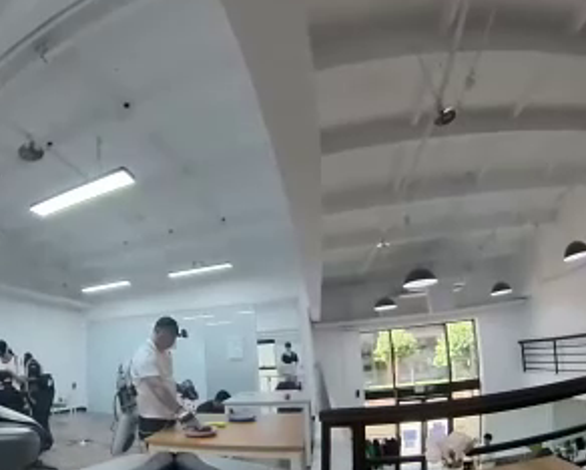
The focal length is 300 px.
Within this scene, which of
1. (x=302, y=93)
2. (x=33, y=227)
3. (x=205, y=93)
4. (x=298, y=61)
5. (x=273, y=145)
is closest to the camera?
(x=298, y=61)

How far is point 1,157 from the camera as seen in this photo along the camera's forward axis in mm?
2471

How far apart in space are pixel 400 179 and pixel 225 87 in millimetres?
3325

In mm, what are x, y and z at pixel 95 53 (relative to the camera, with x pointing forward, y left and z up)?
(2042, 1462, 1609)

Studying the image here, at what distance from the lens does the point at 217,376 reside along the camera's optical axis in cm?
544.9

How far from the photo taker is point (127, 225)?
4743 millimetres

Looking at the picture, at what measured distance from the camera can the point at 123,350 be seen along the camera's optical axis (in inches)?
206.60

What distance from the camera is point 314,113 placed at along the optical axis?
125.5cm

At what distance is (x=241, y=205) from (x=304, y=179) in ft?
11.234

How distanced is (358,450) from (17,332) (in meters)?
6.116

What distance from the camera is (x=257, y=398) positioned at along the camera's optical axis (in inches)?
129.86

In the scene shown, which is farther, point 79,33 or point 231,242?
point 231,242

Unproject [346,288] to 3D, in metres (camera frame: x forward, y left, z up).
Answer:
(8.133, -1.399, -1.335)

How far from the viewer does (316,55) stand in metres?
2.671

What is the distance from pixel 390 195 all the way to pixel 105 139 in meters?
4.390

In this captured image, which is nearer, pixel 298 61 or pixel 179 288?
pixel 298 61

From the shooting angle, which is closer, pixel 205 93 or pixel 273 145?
pixel 273 145

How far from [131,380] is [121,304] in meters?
4.346

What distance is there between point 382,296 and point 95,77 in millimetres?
7541

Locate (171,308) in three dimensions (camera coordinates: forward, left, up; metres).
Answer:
(5.825, 2.467, -1.503)

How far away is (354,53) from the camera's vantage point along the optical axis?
2688 mm

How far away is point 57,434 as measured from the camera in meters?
3.059

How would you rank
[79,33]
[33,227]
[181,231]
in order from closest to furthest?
[79,33] < [33,227] < [181,231]
